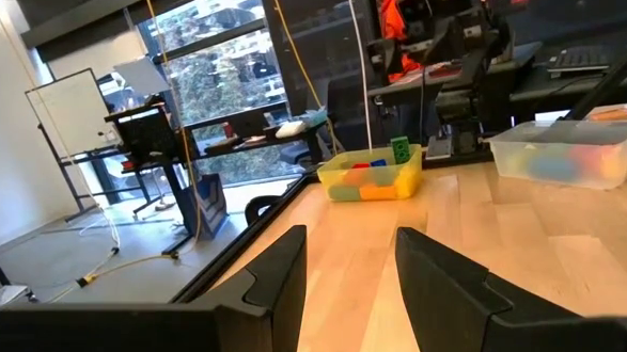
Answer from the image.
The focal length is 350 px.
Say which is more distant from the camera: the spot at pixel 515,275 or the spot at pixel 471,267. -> The spot at pixel 515,275.
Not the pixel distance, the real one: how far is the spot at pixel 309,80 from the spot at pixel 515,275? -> About 3.065 m.
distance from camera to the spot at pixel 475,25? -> About 0.484 m.
